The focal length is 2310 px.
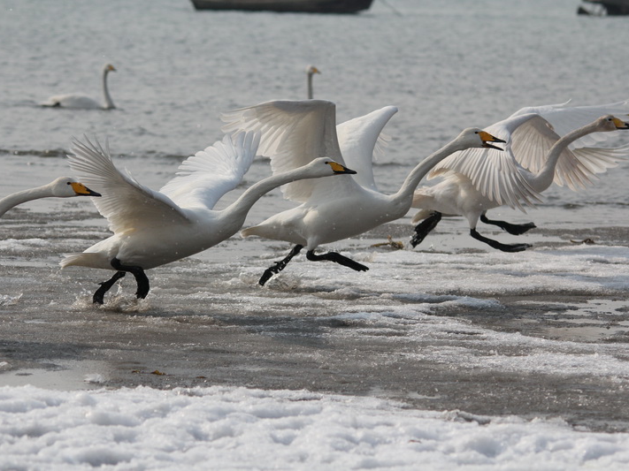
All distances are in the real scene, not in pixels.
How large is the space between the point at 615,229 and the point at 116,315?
35.0 feet

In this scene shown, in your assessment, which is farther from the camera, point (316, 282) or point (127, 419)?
point (316, 282)

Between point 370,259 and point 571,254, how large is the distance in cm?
210

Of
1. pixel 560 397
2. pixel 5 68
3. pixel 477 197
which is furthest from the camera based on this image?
pixel 5 68

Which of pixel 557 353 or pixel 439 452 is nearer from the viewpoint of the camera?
pixel 439 452

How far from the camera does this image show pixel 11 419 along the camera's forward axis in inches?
387

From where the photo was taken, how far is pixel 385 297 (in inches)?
666

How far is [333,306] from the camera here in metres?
16.1

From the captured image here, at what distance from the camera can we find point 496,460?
9.63 metres

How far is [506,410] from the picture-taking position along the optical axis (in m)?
11.0

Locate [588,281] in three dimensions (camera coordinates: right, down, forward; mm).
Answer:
(2200, 369, 18545)

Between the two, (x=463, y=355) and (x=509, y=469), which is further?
(x=463, y=355)

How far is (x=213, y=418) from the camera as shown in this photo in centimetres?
1027

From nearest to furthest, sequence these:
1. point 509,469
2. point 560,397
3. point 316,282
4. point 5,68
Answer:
point 509,469 → point 560,397 → point 316,282 → point 5,68

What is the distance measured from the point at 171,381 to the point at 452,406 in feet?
4.89

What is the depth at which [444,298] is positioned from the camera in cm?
1697

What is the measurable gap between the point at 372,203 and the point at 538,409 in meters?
6.63

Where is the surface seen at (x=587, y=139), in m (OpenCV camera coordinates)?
(2.97, -1.05, 25.11)

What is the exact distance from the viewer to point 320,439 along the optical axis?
9.87 metres

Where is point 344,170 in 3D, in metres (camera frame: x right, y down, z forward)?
(0.20, -0.44, 15.70)

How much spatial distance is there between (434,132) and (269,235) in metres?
24.4

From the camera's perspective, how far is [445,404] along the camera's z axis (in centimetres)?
1119

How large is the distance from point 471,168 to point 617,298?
385cm
